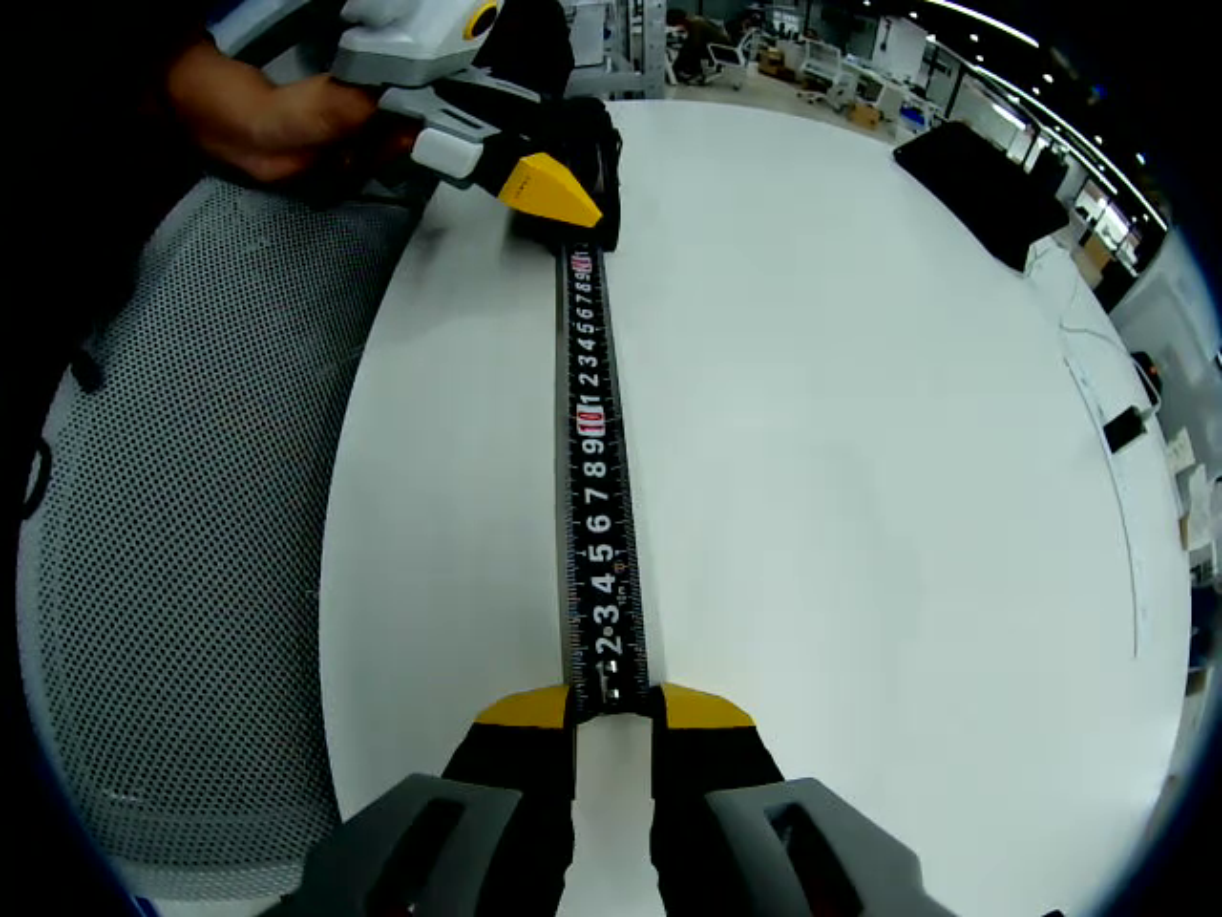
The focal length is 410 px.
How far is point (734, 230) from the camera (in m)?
0.209
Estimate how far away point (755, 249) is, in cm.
20.2
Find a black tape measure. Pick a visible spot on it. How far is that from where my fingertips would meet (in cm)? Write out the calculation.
Where the fingertips would meet: pixel (626, 670), depth ≈ 12.5 cm
Black tape measure: pixel (608, 667), depth ≈ 10.9 cm
Ahead = object depth - fingertip depth = 10.9 - 12.5 = -1.6 cm
Right of the fingertips ≈ -0.6 cm
Down from the fingertips ≈ -0.9 cm
Straight-line distance = sqrt(ahead^2 + right^2 + down^2) = sqrt((-1.6)^2 + (-0.6)^2 + (-0.9)^2) = 1.9 cm
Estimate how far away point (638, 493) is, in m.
0.152
